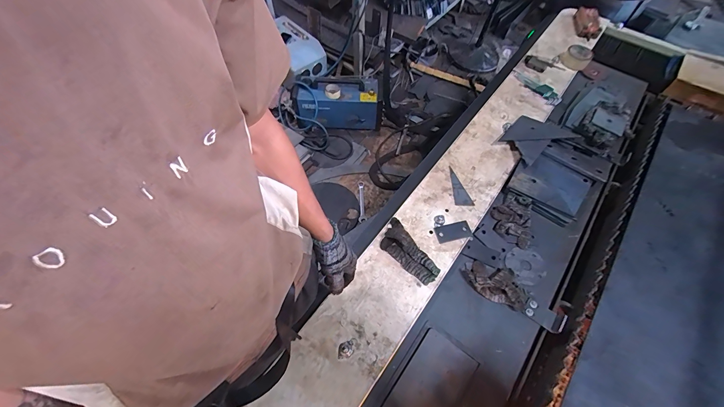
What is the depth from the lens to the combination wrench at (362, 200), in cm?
191.8
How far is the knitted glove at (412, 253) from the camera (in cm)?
82.6
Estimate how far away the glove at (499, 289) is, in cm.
81.1
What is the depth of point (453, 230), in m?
0.878
